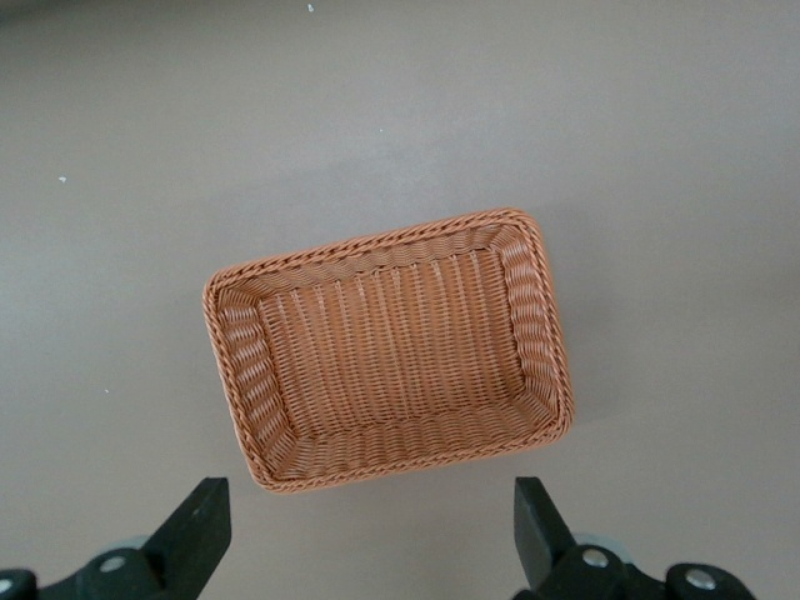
- gripper axis vs the brown wicker basket at (376, 245): inside 4 cm? (yes/no)
- no
- The brown wicker basket at (376, 245) — how far ahead of the fingertips along the approach axis?
- about 31.7 cm
